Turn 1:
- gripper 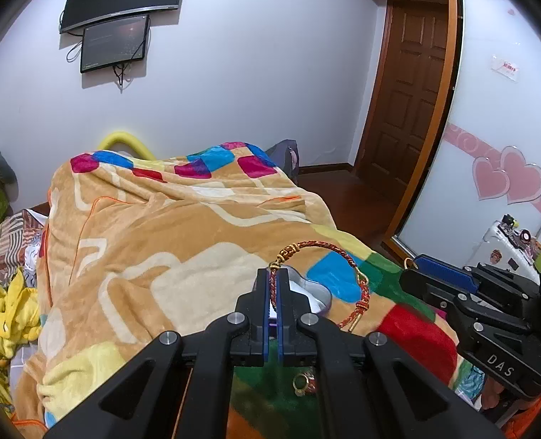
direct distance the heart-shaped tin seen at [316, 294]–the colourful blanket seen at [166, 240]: 24 centimetres
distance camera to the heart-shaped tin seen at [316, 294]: 26 centimetres
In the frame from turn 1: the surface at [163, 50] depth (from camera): 86 centimetres
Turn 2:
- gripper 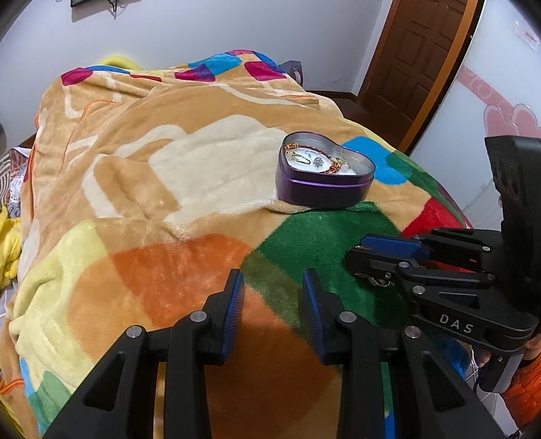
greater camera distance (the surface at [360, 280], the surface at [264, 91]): The surface at [264, 91]
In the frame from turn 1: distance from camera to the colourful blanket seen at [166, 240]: 32 centimetres
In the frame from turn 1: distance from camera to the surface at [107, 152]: 57 centimetres
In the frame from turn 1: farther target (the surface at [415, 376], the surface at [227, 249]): The surface at [227, 249]
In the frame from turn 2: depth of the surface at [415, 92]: 127 centimetres
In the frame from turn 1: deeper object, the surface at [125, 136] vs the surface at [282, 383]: The surface at [125, 136]
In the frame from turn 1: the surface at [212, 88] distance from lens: 116 centimetres
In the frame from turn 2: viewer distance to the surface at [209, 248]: 16 centimetres
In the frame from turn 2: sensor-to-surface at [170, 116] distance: 24 centimetres
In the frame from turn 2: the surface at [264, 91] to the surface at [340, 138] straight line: 35 centimetres
